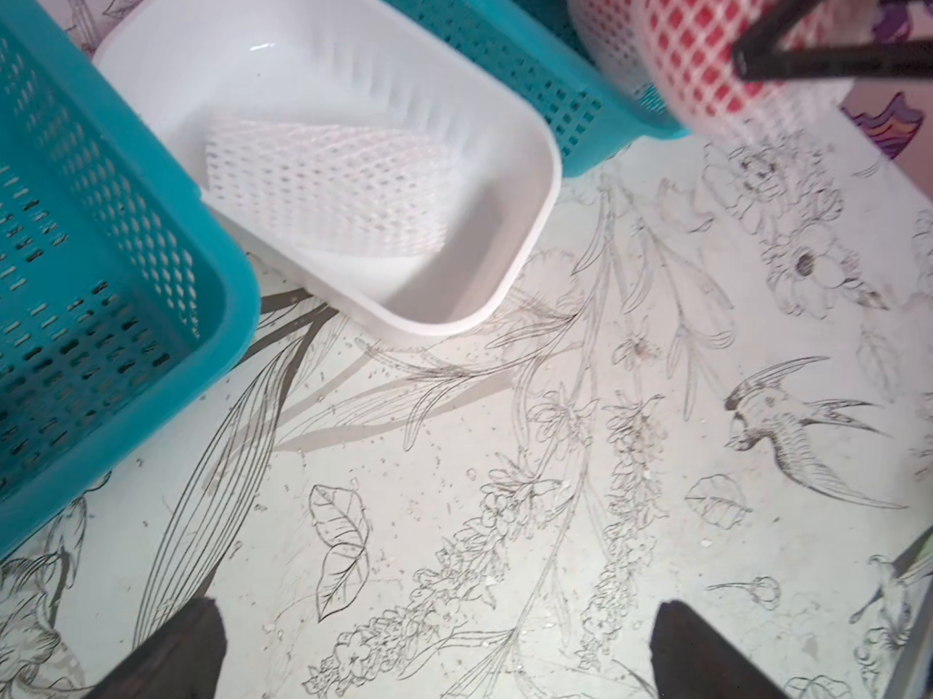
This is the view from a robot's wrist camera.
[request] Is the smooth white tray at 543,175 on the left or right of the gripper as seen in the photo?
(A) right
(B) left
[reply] A
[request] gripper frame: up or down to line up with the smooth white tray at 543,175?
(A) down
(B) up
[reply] B
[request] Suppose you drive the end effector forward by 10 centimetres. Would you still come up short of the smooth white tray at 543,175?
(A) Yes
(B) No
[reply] A
